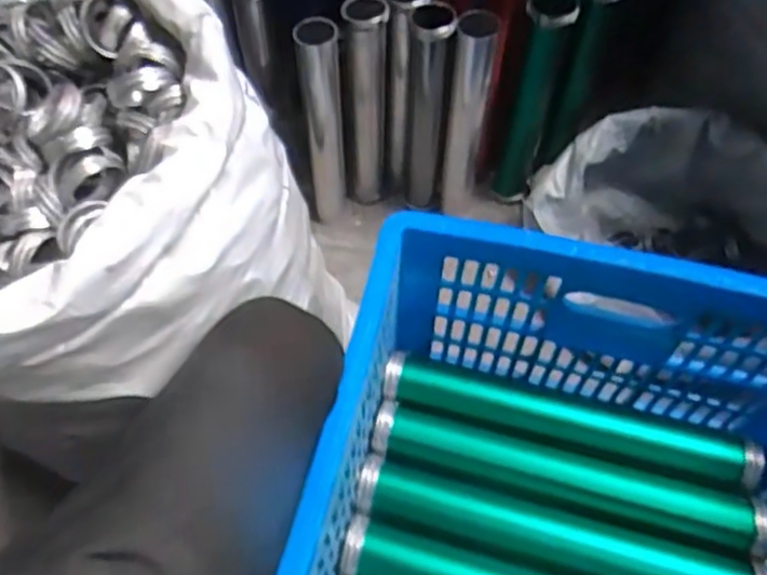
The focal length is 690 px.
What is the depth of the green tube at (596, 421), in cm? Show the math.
Endpoints: (384, 376), (762, 472)
Physical span ≈ 40.0 cm
Span in pixels = √((762 − 384)² + (472 − 376)²) = 390 px
Depth = focal length × physical span ÷ span in pixels = 690 × 40.0 ÷ 390 = 70.8 cm
